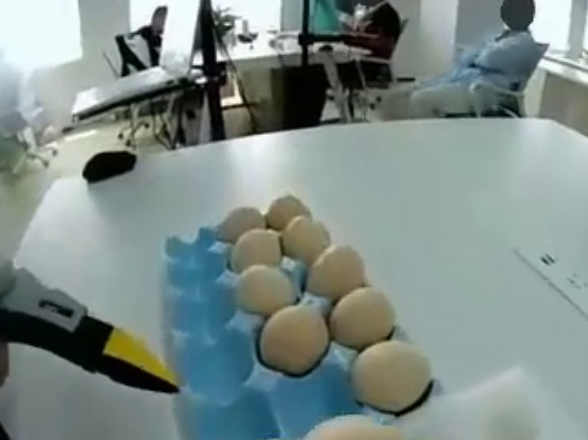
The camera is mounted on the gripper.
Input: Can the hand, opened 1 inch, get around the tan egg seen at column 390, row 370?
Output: no
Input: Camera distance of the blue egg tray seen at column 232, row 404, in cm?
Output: 20.8 centimetres
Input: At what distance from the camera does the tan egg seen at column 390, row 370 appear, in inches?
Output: 8.1 inches
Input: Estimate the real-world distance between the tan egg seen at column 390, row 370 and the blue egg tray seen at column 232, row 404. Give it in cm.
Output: 9.5 centimetres
